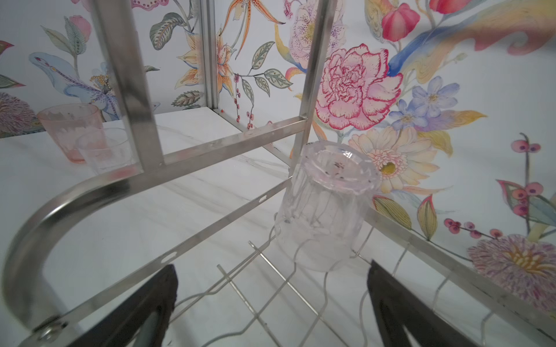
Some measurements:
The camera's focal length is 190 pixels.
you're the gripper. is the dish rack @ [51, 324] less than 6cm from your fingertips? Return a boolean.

False

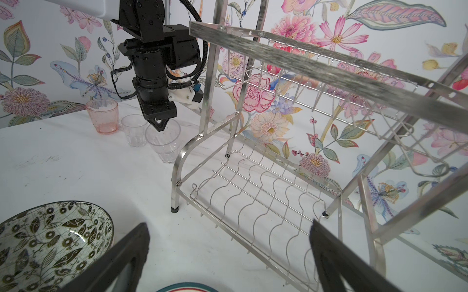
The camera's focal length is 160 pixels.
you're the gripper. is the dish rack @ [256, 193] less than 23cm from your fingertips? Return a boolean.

False

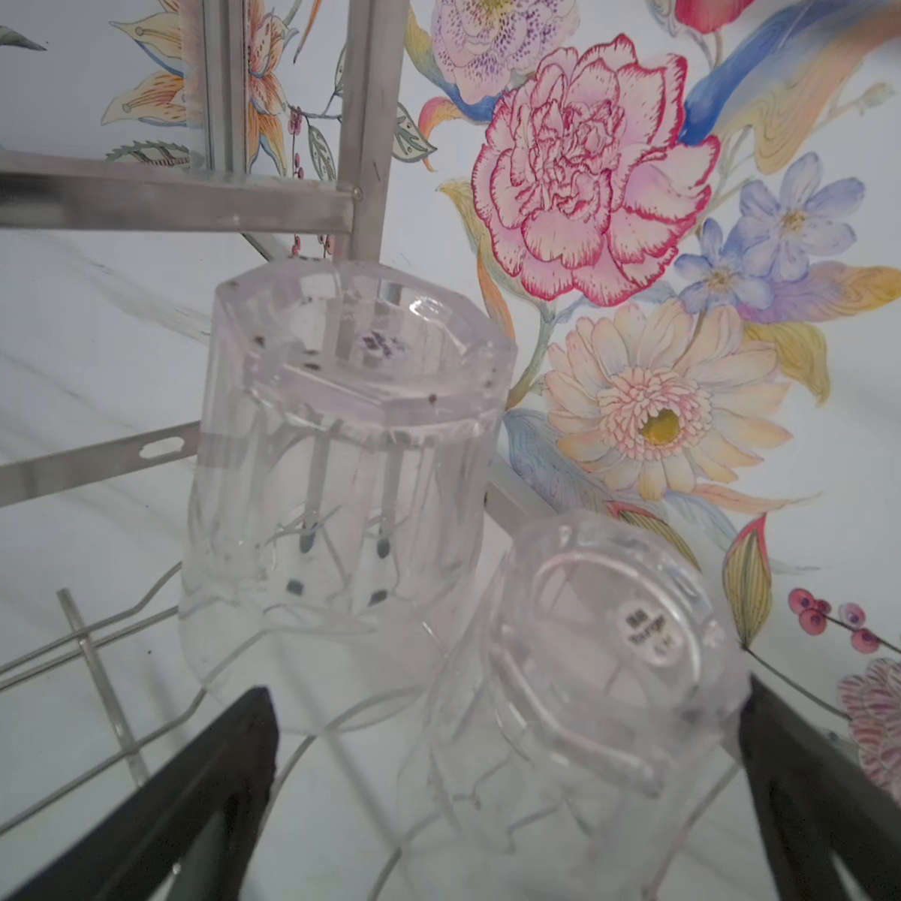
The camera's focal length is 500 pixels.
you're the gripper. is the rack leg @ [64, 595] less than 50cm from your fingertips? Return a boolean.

True

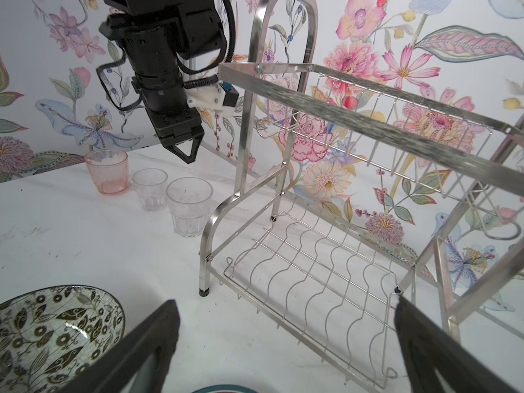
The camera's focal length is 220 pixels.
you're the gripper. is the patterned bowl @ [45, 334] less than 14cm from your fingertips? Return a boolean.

False

